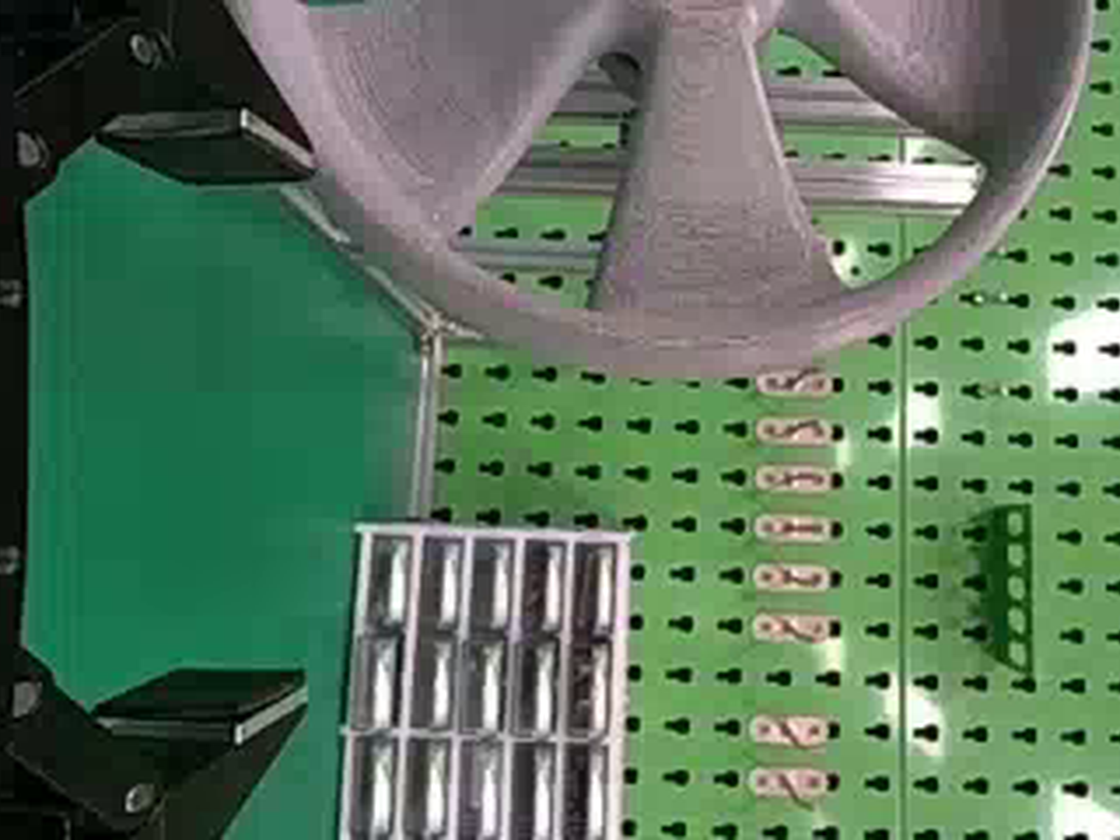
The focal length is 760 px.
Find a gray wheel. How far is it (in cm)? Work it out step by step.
Location: (425, 82)
Edges: (316, 189), (1030, 189)
Size in pixels = 1030 - 316 = 714 px
Real size ~ 22.4 cm
Distance from the camera = focal length * real size / size in pixels = 760 * 22.4 / 714 = 23.8 cm
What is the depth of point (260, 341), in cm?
46.3
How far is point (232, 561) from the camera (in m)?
0.441
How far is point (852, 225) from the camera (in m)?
0.811
